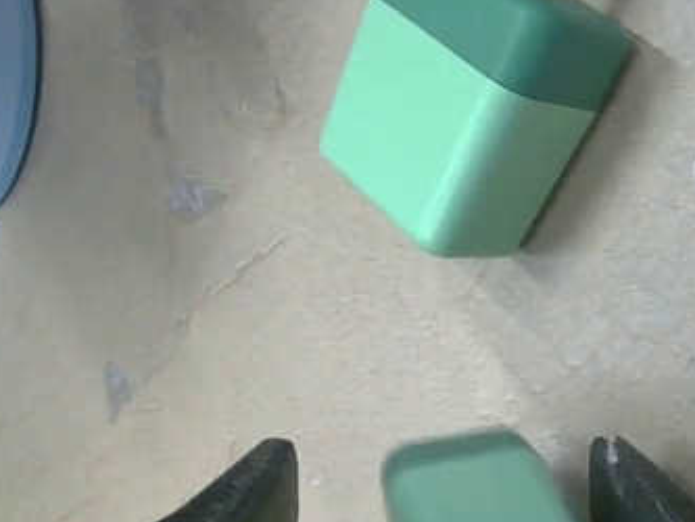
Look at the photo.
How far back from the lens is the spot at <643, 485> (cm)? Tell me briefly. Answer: Approximately 11.1 cm.
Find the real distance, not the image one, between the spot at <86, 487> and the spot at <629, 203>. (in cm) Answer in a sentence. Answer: I'd say 21.8 cm.
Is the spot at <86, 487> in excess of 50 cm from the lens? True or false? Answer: false
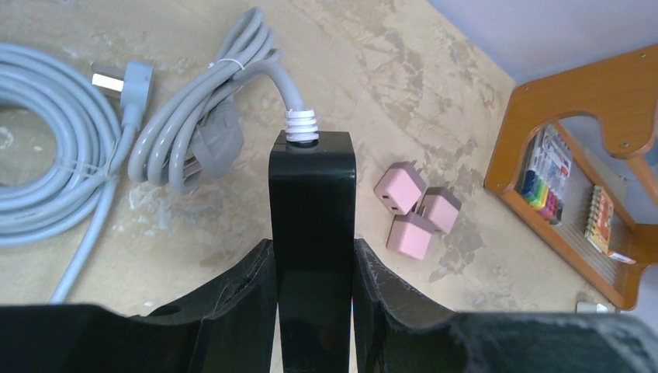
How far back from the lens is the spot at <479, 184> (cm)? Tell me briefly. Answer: Approximately 46.7 cm.
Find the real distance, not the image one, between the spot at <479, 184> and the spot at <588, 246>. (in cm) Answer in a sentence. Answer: I'd say 31.6 cm.
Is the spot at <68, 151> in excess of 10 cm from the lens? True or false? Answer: true
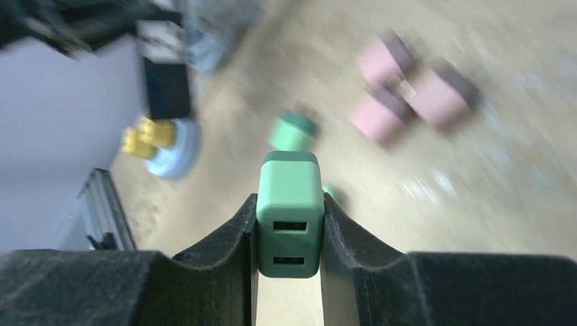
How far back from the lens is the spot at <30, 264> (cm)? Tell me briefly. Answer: Approximately 3.4 cm.
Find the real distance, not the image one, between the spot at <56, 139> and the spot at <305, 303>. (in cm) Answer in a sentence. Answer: I'd say 61.5 cm.
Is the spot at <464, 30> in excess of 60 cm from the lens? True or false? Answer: false
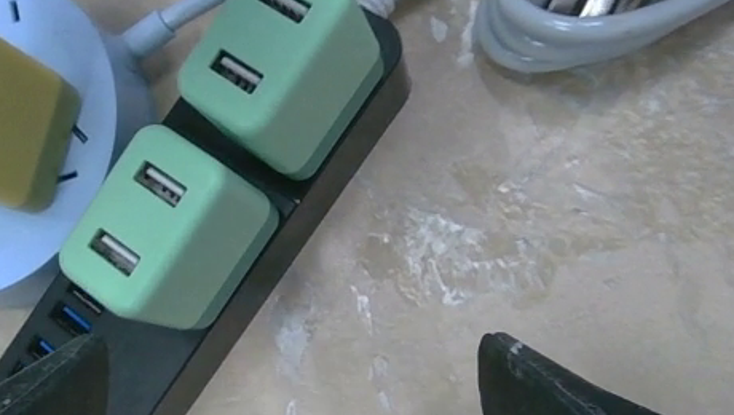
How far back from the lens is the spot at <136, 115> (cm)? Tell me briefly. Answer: Approximately 22.0 cm.
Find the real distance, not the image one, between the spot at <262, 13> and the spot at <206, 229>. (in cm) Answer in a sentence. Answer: I'd say 4.8 cm.
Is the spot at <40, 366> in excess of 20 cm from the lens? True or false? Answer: false
